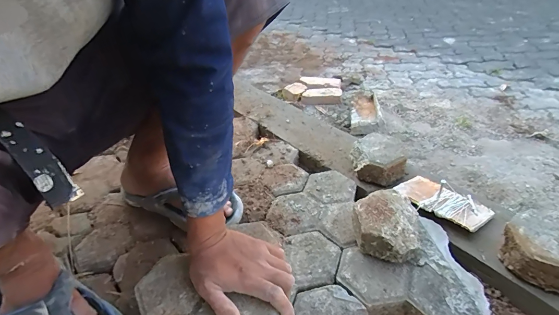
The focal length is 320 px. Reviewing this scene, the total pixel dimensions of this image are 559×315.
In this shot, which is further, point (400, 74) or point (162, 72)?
point (400, 74)

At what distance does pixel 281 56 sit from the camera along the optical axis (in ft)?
7.166

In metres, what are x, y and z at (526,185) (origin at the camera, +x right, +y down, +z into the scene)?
(0.781, 0.090, 0.998)

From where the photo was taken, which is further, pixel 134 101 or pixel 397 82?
pixel 397 82

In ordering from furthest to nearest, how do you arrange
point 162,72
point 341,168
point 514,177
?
point 514,177 > point 341,168 > point 162,72

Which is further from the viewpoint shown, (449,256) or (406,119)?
(406,119)

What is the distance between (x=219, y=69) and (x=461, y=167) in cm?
104.2

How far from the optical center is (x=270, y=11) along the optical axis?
398 mm

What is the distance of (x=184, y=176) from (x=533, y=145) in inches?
51.08

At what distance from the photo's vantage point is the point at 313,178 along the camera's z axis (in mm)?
658

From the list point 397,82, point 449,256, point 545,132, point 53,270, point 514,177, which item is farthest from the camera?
point 397,82

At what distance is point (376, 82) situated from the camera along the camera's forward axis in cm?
171.3

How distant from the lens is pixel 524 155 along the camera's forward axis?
3.703 ft

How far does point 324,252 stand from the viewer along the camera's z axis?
0.503 meters

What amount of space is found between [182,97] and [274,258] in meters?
0.231

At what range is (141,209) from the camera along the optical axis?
0.615m

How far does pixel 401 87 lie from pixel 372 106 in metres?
0.382

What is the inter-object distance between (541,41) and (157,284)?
2817mm

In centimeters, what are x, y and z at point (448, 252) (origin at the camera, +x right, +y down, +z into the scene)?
(26.1, 14.6, 48.7)

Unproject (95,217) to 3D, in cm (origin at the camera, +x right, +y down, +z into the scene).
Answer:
(-35.7, 11.6, 61.3)

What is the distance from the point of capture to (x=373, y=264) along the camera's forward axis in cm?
47.6

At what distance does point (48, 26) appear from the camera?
0.217m

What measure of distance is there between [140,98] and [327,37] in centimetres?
227.3
